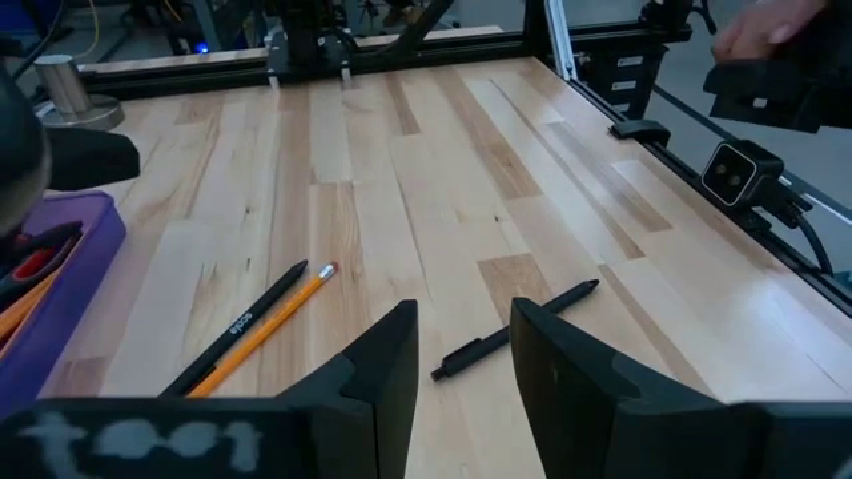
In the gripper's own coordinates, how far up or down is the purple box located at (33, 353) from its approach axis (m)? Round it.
Down by 0.10 meters.
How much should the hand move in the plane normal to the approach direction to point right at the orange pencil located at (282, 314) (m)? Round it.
Left by 0.11 meters, down by 0.10 meters.
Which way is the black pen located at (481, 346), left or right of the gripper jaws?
Right.
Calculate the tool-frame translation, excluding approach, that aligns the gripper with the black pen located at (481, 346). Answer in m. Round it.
Right by 0.02 meters, down by 0.10 meters.
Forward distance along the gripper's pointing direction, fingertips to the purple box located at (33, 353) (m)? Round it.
0.13 meters.
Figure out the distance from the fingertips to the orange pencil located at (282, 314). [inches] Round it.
9 inches.
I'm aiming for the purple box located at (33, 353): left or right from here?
Left.
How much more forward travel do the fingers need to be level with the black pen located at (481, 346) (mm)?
142 millimeters.
